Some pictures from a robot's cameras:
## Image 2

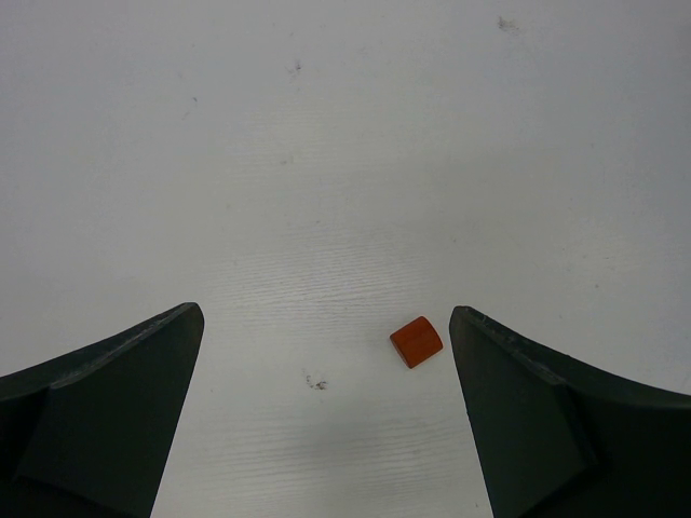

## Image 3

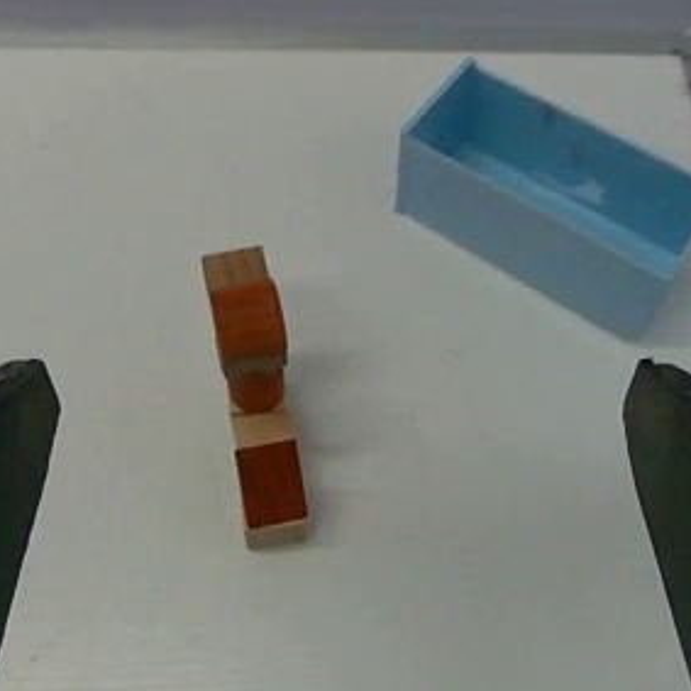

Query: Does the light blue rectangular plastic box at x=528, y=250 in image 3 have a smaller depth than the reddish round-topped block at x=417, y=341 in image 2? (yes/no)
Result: no
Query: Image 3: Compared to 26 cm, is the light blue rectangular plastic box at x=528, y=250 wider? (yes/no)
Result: no
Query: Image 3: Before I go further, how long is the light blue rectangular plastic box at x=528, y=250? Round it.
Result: roughly 19 cm
